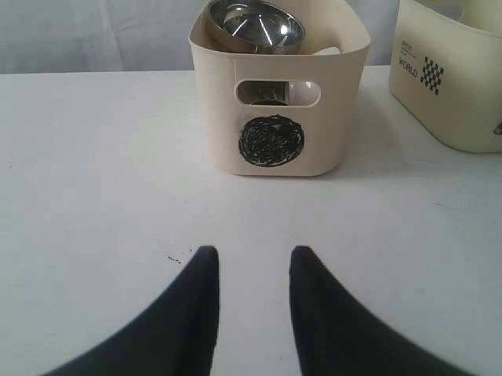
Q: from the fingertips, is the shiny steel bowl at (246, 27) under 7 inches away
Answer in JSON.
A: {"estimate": false}
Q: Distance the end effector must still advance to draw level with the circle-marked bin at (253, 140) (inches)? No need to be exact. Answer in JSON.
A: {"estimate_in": 11}
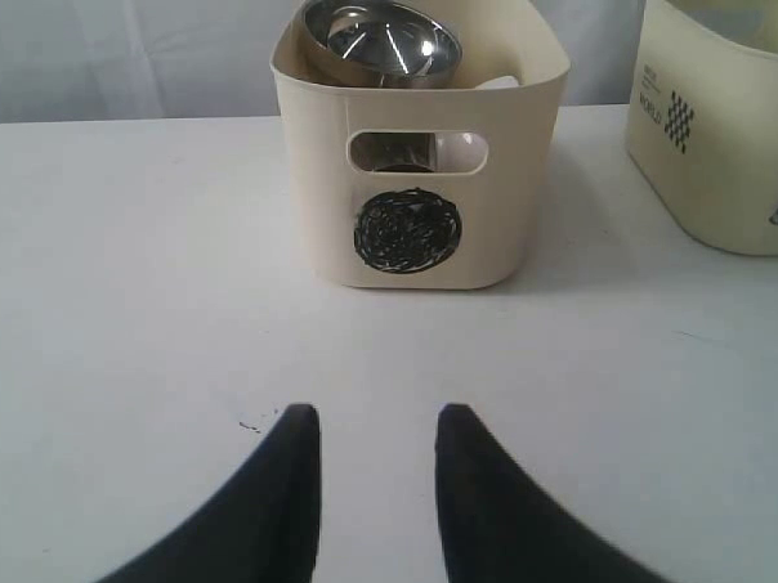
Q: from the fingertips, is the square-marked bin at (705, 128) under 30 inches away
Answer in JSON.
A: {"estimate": true}
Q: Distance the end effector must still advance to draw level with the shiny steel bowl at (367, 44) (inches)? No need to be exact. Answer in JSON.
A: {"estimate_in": 16}
